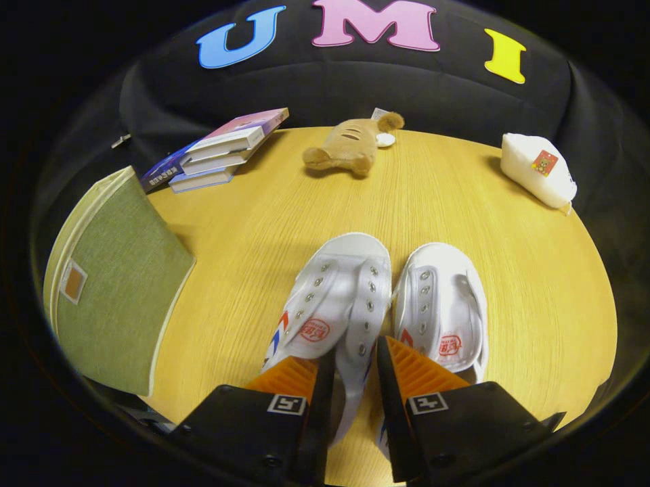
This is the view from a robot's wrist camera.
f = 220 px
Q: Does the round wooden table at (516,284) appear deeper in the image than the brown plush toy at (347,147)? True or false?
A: False.
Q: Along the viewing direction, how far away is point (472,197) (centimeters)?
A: Around 28.2 centimetres.
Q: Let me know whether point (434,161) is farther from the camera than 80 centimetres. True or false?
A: False.
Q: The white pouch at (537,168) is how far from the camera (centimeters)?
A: Around 21.9 centimetres.
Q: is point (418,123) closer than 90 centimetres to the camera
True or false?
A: True.
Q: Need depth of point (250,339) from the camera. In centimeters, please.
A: Around 19.6 centimetres.
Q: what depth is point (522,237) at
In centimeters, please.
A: Around 21.5 centimetres.
